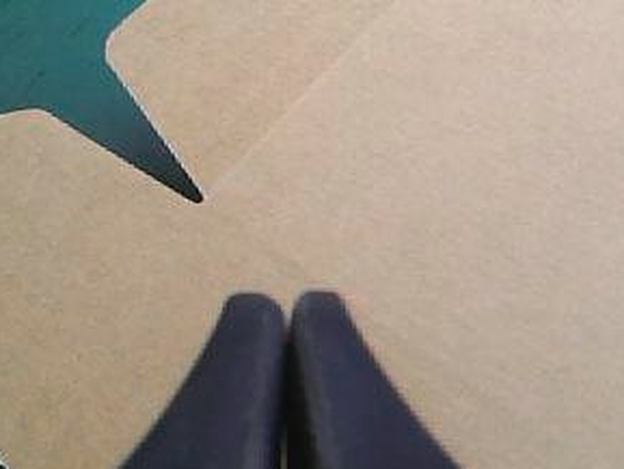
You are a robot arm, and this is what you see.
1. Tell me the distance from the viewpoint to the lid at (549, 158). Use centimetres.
approximately 34.3 cm
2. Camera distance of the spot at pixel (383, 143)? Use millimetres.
approximately 360 mm
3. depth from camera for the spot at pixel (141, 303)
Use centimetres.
approximately 35.0 cm
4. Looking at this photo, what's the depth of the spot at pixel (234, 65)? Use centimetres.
approximately 39.6 cm
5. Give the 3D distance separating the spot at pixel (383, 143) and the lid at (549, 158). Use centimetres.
approximately 5.4 cm
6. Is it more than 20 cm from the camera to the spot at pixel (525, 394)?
yes
